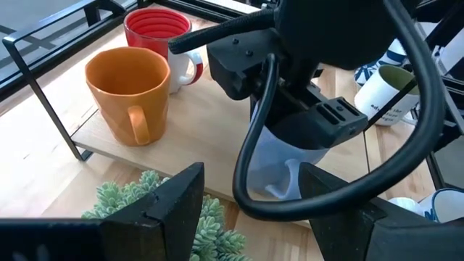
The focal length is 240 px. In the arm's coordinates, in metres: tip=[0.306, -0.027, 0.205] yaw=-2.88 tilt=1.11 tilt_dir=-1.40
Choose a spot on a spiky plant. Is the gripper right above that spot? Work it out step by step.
Spiky plant: at (212, 242)
Spot straight below the gripper: (222, 248)
Error right in the picture ≈ -0.009 m
Error up in the picture ≈ 0.000 m
Picture right, in the arm's axes = (cos(yaw), sin(yaw)) = (cos(-2.88), sin(-2.88)) = (-0.966, -0.259)
Picture up, in the arm's axes = (-sin(yaw), cos(yaw)) = (0.259, -0.966)
Move = error right × picture right + error up × picture up = -0.009 × (-0.966, -0.259) + 0.000 × (0.259, -0.966) = (0.009, 0.002) m
Goal = tip + move = (0.306, -0.027) + (0.009, 0.002) = (0.315, -0.025) m
Length of the move = √(0.009² + 0.002²) = 0.009 m
Lined up (within 0.02 m)? 0.009 < 0.02, so yes
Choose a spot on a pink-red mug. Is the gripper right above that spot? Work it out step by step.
Pink-red mug: at (154, 25)
Spot straight below the gripper: (222, 248)
Error right in the picture ≈ -0.116 m
Error up in the picture ≈ 0.284 m
Picture right, in the arm's axes = (cos(yaw), sin(yaw)) = (cos(-2.88), sin(-2.88)) = (-0.966, -0.259)
Picture up, in the arm's axes = (-sin(yaw), cos(yaw)) = (0.259, -0.966)
Move = error right × picture right + error up × picture up = -0.116 × (-0.966, -0.259) + 0.284 × (0.259, -0.966) = (0.186, -0.244) m
Goal = tip + move = (0.306, -0.027) + (0.186, -0.244) = (0.492, -0.271) m
Length of the move = √(0.186² + (-0.244)²) = 0.307 m
Lined up (within 0.02 m)? 0.307 ≥ 0.02, so no
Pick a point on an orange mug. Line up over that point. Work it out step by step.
Orange mug: at (127, 72)
Spot straight below the gripper: (222, 248)
Error right in the picture ≈ -0.127 m
Error up in the picture ≈ 0.188 m
Picture right, in the arm's axes = (cos(yaw), sin(yaw)) = (cos(-2.88), sin(-2.88)) = (-0.966, -0.259)
Picture up, in the arm's axes = (-sin(yaw), cos(yaw)) = (0.259, -0.966)
Move = error right × picture right + error up × picture up = -0.127 × (-0.966, -0.259) + 0.188 × (0.259, -0.966) = (0.171, -0.149) m
Goal = tip + move = (0.306, -0.027) + (0.171, -0.149) = (0.477, -0.176) m
Length of the move = √(0.171² + (-0.149)²) = 0.227 m
Lined up before moving (within 0.02 m)? 0.227 ≥ 0.02, so no
